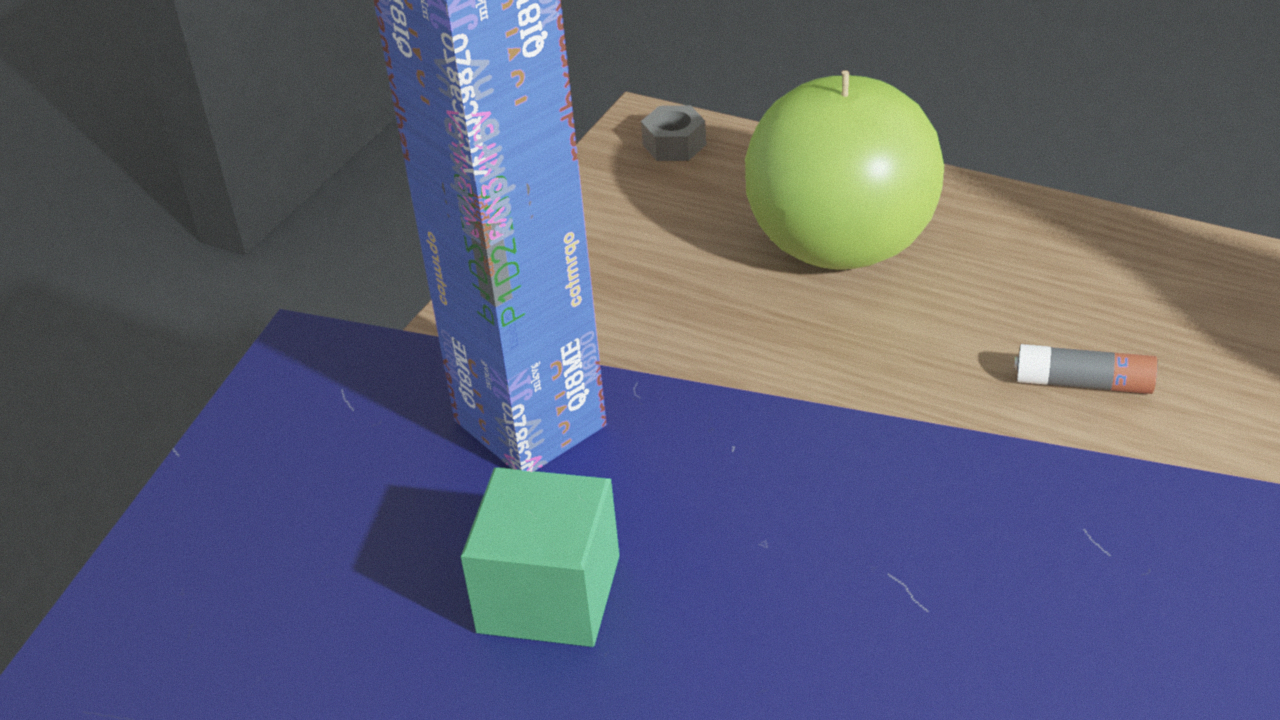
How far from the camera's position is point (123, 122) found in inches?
83.66

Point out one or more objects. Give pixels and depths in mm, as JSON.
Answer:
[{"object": "block", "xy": [542, 556], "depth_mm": 515}, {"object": "nut", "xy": [673, 133], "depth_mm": 740}]

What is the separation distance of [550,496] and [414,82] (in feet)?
0.459

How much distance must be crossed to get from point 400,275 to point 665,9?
2.112ft

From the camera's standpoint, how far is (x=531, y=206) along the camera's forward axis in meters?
0.532

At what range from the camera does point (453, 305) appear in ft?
1.872

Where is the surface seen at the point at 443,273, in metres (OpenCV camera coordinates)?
(-0.068, -0.030, 0.564)

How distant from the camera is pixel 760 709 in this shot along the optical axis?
51.4 centimetres

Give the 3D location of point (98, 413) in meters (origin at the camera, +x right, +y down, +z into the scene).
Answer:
(-0.564, 0.056, 1.699)

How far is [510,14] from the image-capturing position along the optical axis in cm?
48.7

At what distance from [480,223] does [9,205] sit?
1.649 m

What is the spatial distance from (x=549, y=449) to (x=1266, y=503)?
0.253 metres

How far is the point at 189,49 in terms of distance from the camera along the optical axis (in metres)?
1.708

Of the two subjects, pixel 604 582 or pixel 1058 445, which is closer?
pixel 604 582

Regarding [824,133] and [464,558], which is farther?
[824,133]

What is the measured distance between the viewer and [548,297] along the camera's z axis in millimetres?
559

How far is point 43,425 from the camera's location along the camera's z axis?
1690 millimetres

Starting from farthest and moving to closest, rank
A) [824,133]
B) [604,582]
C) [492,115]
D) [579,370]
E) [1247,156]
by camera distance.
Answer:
[1247,156], [824,133], [579,370], [604,582], [492,115]
